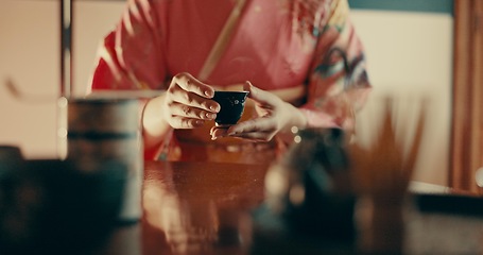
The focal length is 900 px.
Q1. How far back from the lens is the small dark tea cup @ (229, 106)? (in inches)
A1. It's 58.9 inches away.

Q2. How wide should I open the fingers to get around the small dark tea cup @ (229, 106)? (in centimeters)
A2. Just about 6.0 centimeters.

